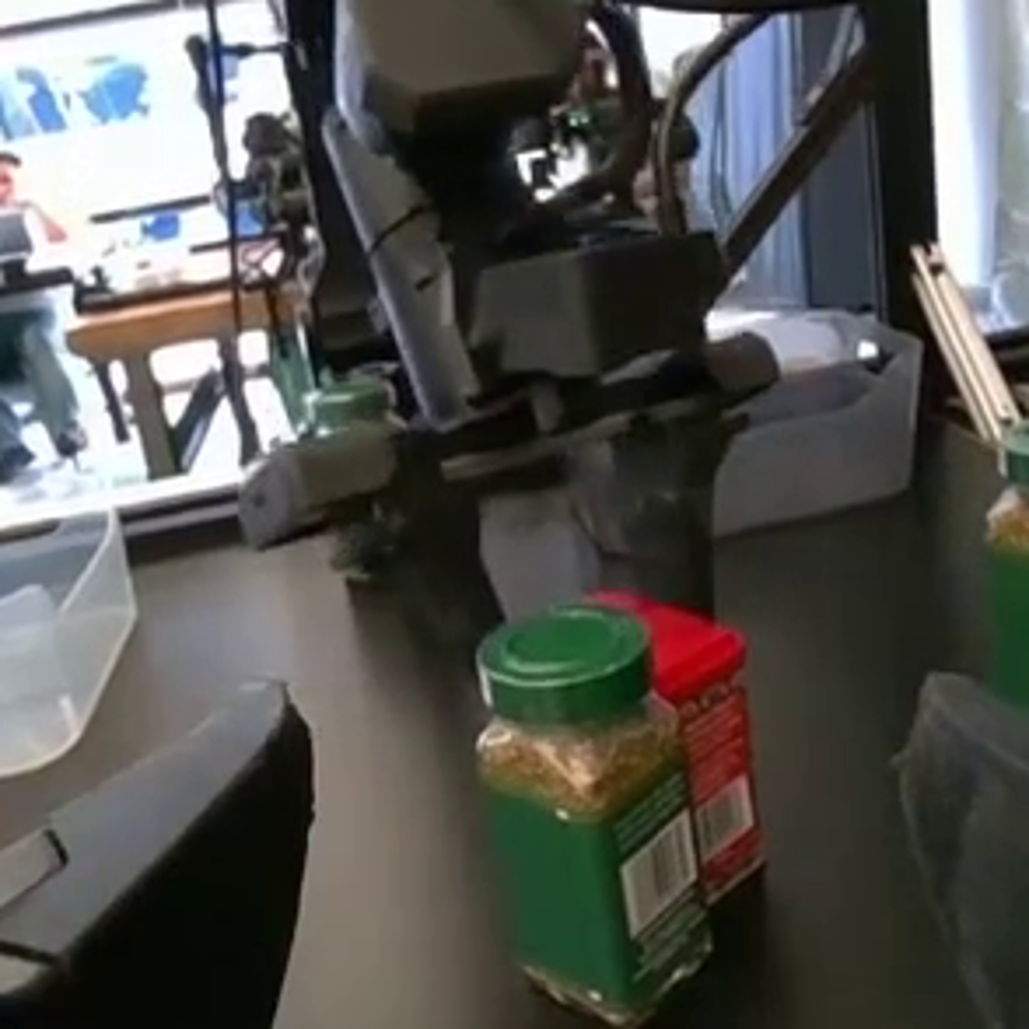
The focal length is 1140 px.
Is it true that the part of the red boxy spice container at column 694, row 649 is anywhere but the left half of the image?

Yes.

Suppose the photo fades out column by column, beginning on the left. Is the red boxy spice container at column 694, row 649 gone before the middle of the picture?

No.

